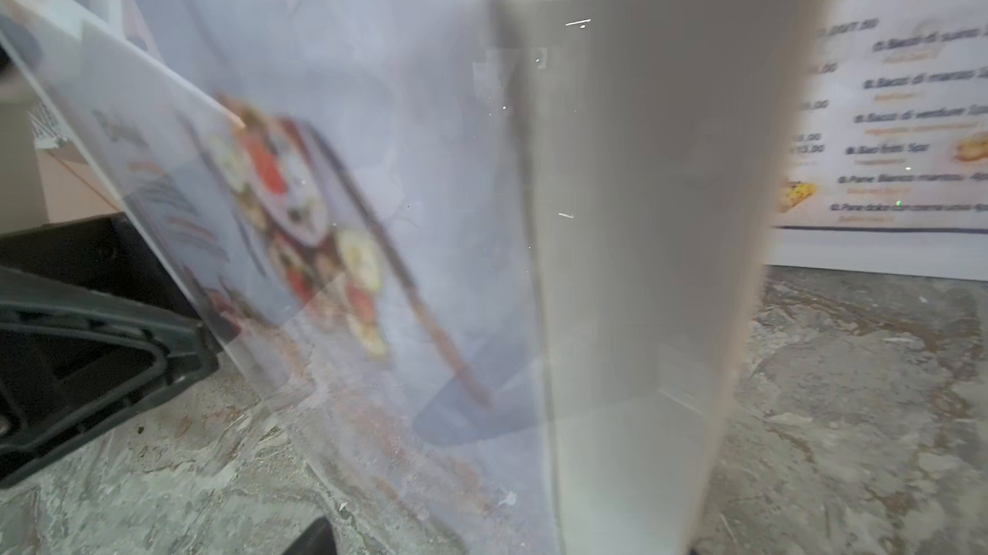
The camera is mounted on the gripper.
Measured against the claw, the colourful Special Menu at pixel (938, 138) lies right.
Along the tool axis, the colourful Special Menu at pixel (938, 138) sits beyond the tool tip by 0.112 meters.
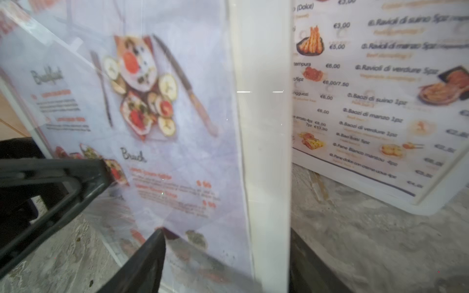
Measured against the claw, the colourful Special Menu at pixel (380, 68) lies right.
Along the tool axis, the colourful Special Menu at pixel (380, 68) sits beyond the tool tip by 0.058 meters.
